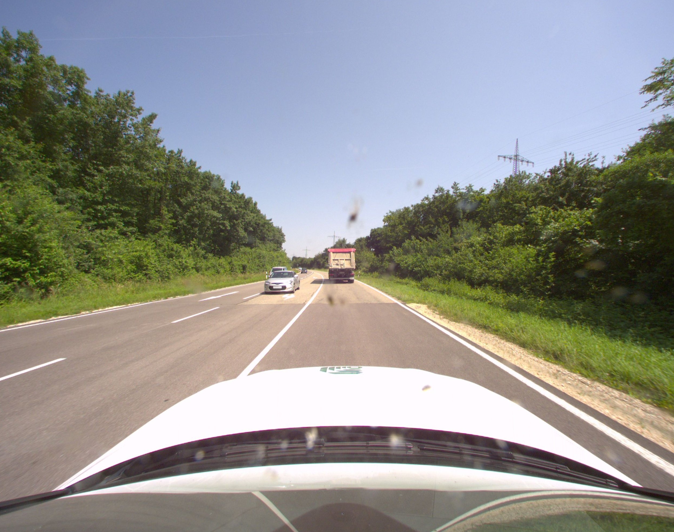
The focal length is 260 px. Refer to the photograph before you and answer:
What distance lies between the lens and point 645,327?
19.0 feet

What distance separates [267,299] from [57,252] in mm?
9720

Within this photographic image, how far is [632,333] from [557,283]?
4.90 meters

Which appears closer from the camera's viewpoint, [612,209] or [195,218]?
[612,209]

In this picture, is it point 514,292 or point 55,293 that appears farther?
point 55,293

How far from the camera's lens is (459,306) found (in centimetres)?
828

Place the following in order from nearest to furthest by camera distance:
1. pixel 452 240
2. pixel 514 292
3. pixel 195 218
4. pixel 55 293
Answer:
pixel 514 292
pixel 55 293
pixel 452 240
pixel 195 218

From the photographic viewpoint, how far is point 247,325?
7162mm

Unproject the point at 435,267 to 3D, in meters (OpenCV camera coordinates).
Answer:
(7.81, 0.15, 20.74)

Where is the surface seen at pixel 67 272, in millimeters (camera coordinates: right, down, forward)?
(-13294, 300, 12886)

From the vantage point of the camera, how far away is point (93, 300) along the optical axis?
11476 millimetres

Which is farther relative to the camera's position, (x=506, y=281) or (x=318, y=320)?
(x=506, y=281)

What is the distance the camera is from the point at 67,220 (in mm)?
14022

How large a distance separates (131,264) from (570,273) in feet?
82.4

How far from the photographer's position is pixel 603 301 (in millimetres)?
8178

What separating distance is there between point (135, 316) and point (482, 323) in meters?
10.8

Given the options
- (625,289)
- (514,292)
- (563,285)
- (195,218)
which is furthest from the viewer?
(195,218)

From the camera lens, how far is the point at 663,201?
7.22 m

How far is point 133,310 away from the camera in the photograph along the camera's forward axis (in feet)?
32.6

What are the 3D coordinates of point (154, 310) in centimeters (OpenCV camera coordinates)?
(-707, 169, 1011)

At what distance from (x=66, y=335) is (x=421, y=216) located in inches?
1645

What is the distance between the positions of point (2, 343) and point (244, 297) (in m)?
8.50

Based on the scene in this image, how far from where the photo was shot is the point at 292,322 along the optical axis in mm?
7473
